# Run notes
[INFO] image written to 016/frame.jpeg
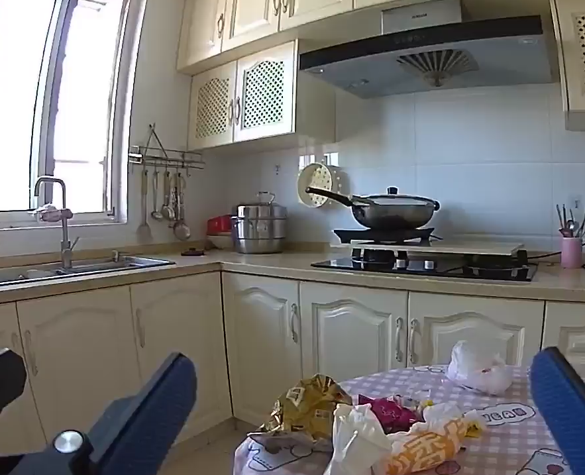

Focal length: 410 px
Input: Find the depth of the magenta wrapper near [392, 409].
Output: 44 cm or so.
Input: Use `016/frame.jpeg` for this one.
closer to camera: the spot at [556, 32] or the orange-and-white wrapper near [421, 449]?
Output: The orange-and-white wrapper near [421, 449] is nearer.
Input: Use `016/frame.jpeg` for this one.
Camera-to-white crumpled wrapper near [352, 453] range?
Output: It's roughly 34 cm from the lens.
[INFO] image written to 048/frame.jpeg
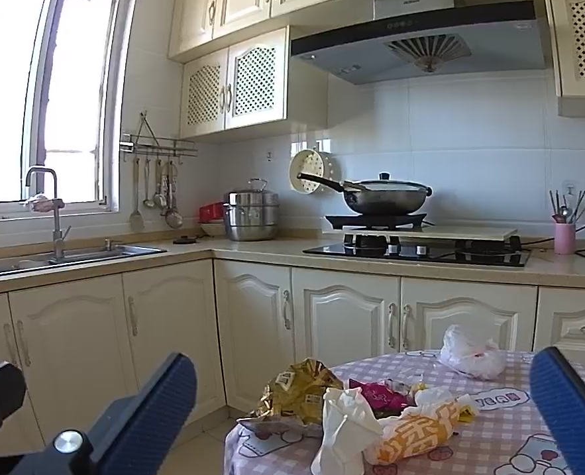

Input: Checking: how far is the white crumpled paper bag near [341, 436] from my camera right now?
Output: Around 34 cm.
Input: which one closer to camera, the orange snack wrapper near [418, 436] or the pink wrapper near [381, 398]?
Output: It looks like the orange snack wrapper is nearer.
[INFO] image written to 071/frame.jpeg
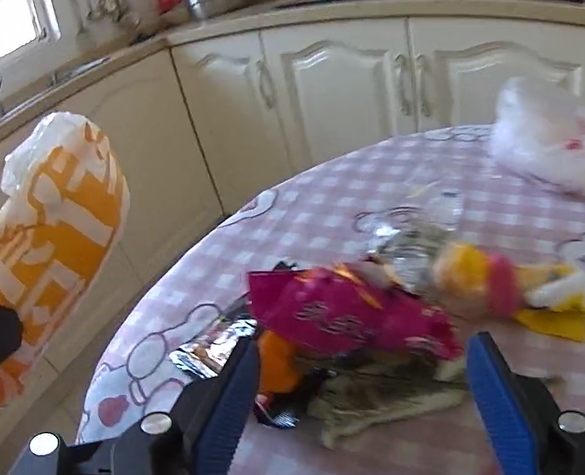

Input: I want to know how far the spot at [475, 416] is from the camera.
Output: Roughly 15 cm.
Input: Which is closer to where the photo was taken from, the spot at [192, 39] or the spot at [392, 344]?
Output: The spot at [392, 344], by the look of it.
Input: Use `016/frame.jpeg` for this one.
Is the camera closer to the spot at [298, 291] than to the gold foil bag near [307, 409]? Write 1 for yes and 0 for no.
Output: 0
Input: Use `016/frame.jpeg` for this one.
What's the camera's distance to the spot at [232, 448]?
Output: 156 cm or so.
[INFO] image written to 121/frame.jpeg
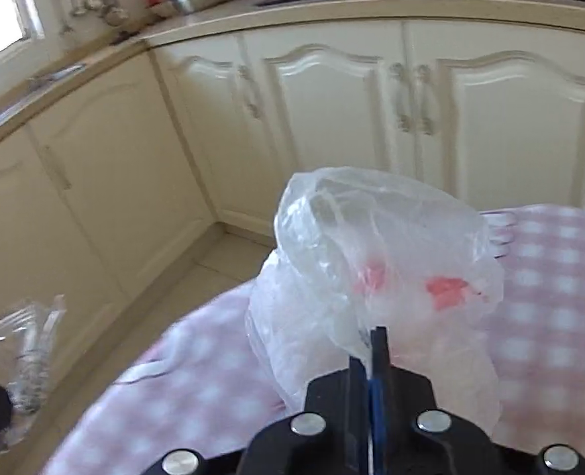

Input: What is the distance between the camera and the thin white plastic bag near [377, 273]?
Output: The camera is 12 cm from the thin white plastic bag near [377, 273].
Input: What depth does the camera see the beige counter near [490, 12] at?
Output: I'd say 49 cm.
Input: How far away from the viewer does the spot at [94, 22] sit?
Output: The spot at [94, 22] sits about 137 cm away.
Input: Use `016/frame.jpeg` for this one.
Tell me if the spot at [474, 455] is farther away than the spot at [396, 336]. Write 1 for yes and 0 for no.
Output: 0
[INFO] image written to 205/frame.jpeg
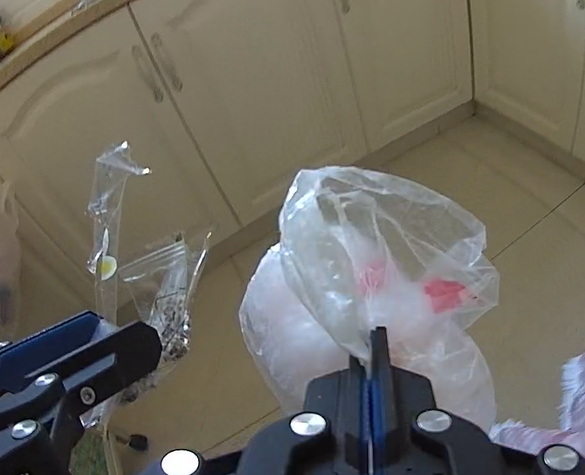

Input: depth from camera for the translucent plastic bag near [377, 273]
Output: About 12 cm.
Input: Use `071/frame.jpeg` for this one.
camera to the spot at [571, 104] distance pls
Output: I'd say 26 cm.
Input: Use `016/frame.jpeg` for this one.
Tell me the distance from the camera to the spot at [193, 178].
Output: 221 cm.
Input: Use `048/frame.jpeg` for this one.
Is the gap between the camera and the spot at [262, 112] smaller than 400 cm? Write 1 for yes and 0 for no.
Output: 1
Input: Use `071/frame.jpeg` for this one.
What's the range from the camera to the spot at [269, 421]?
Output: Looks like 17 cm.
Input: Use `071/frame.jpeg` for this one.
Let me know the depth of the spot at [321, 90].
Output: About 97 cm from the camera.
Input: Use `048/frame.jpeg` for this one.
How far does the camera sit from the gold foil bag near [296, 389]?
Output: Approximately 46 cm.
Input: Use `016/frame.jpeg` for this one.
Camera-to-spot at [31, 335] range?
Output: 102 cm or so.
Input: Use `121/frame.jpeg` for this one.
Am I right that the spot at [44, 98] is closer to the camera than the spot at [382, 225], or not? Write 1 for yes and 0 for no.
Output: 0
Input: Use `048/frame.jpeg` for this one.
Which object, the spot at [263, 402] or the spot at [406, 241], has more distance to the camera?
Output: My answer is the spot at [406, 241].
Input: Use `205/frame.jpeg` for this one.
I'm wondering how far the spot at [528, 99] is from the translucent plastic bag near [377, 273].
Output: About 116 cm.
